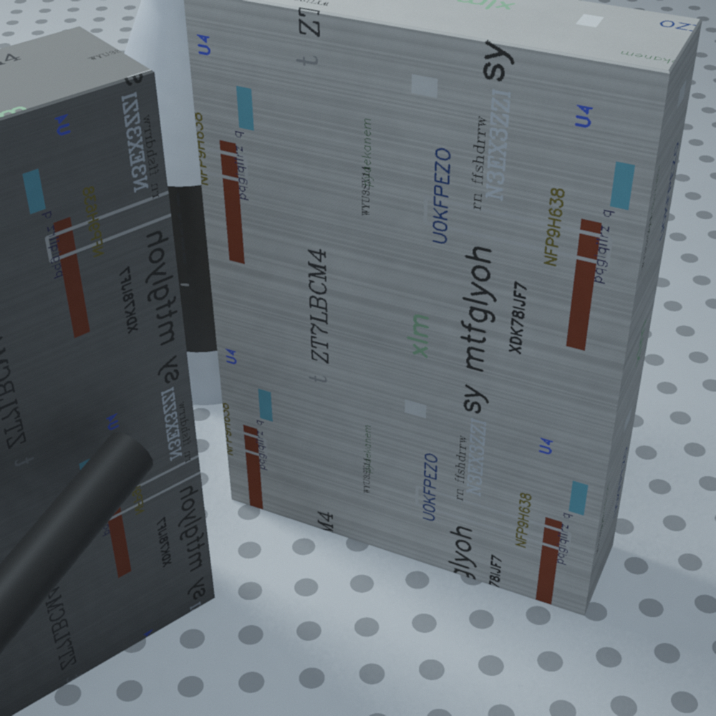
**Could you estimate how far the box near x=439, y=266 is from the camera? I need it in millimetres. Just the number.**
522

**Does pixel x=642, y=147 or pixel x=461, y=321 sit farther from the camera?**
pixel x=461, y=321

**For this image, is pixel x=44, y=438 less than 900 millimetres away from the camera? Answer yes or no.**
Yes.

